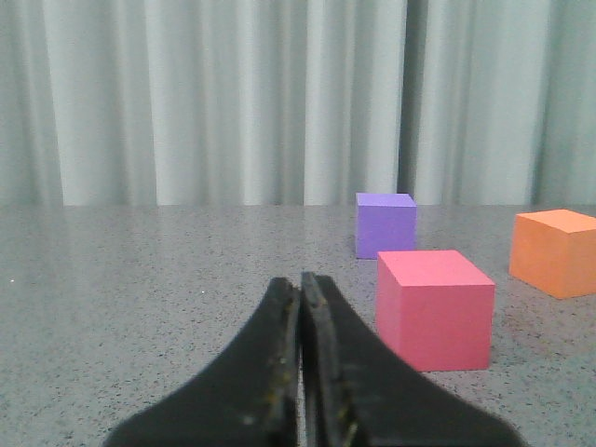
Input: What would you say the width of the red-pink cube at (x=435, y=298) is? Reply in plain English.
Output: Approximately 3.2in.
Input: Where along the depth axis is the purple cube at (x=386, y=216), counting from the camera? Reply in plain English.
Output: The depth is 18.8in.
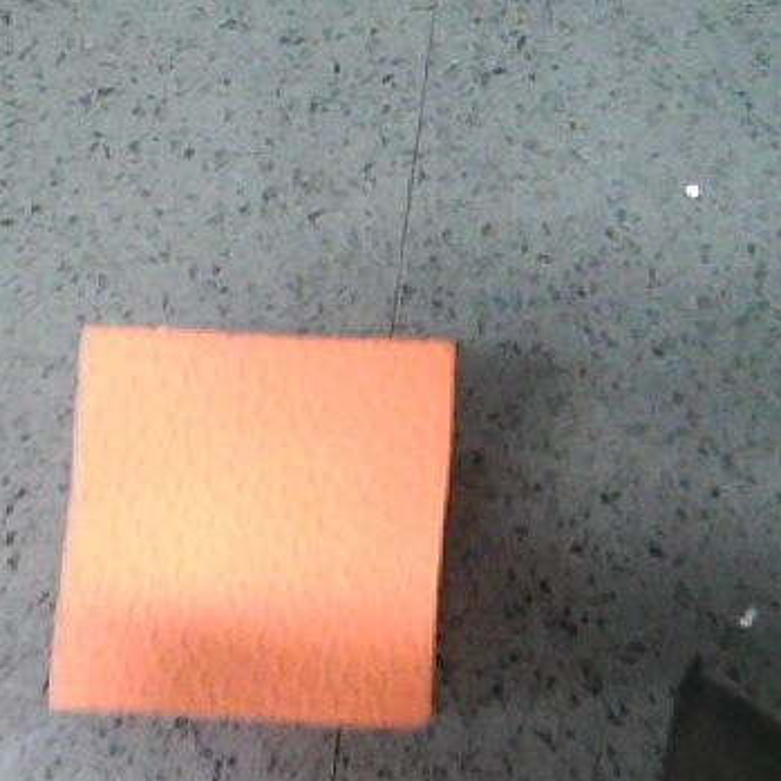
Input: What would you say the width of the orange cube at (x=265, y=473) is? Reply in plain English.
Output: Approximately 2.3in.
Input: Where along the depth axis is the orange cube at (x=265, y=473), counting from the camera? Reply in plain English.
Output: The depth is 6.8in.
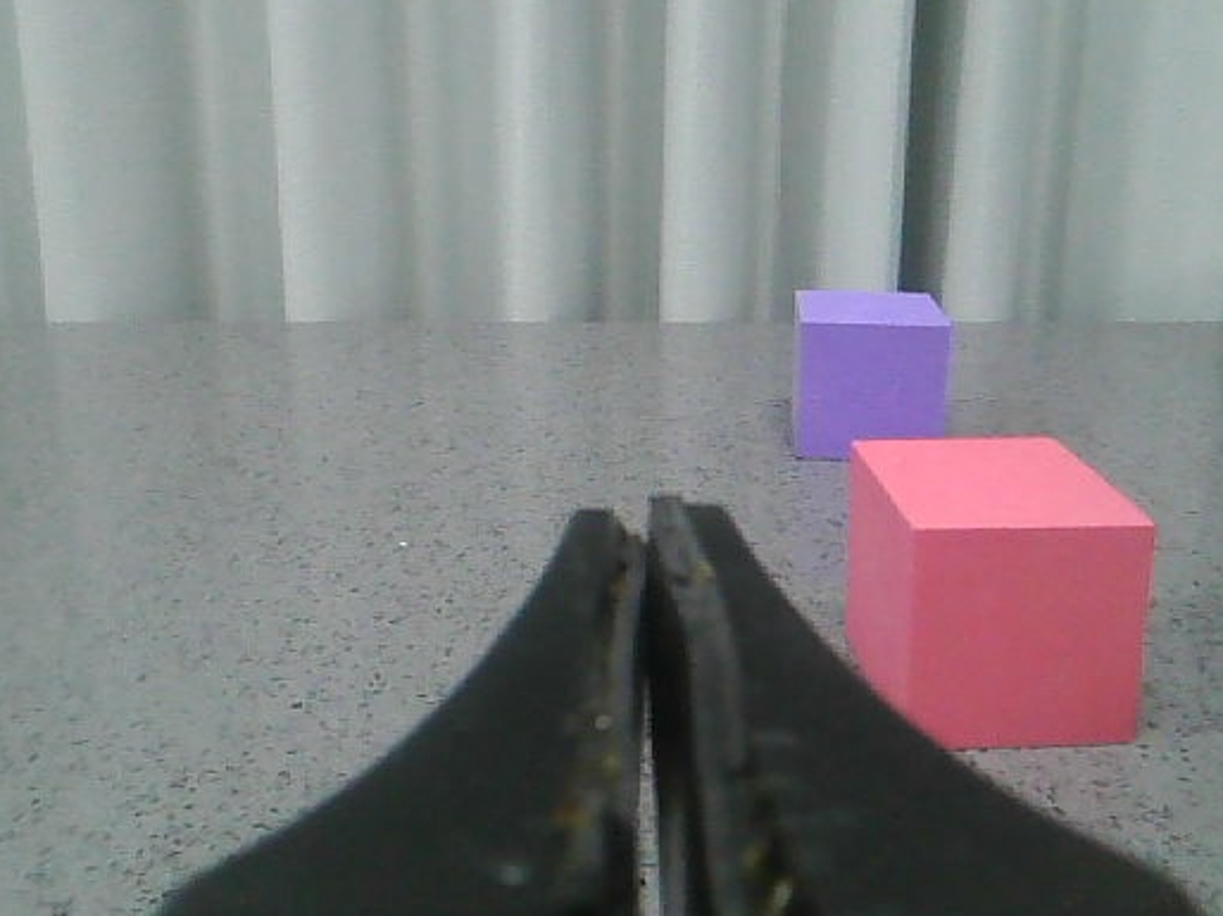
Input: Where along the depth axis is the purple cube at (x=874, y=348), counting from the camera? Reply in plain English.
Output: The depth is 18.8in.
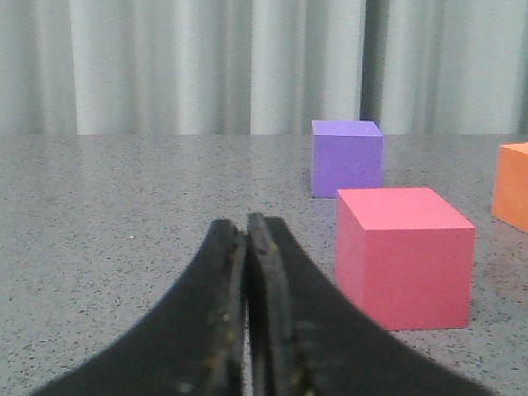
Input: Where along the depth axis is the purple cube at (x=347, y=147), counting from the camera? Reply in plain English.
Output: The depth is 18.8in.
